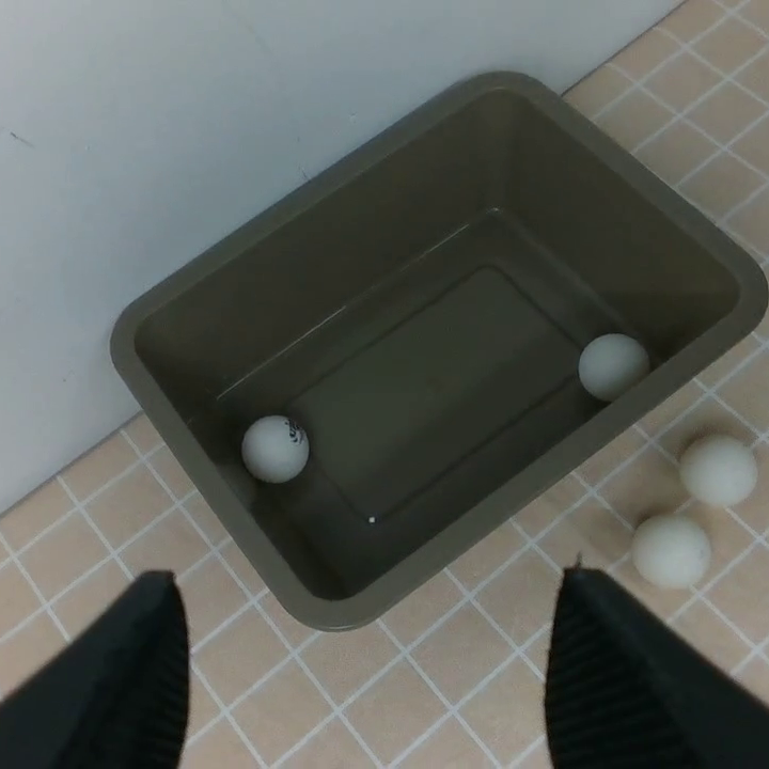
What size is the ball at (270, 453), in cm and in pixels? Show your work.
Physical size ≈ 3.9 cm
Endpoints: (251, 473), (298, 425)
Apparent size = √((298 − 251)² + (473 − 425)²) = 67 px
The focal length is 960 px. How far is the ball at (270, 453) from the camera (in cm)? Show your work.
Depth = focal length × physical size ÷ apparent size = 960 × 3.9 ÷ 67 = 55.9 cm
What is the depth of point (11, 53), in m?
0.392
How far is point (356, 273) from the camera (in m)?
0.619
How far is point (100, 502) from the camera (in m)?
0.595
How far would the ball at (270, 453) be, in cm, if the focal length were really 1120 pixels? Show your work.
Depth = focal length × physical size ÷ apparent size = 1120 × 3.9 ÷ 67 = 65.2 cm
